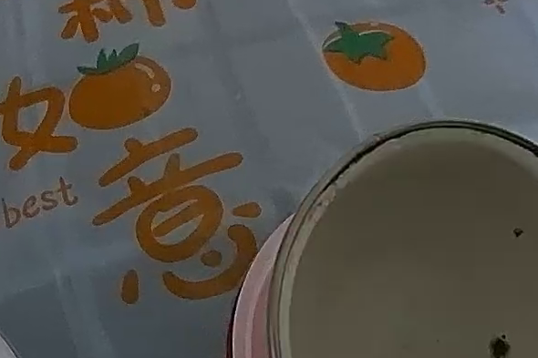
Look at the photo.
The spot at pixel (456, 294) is 10 centimetres above the table.
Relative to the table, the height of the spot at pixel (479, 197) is 12 centimetres.
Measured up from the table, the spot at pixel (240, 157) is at 0 centimetres.
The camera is 25 centimetres above the table.
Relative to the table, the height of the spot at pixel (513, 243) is 12 centimetres.
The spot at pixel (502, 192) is 13 centimetres above the table.
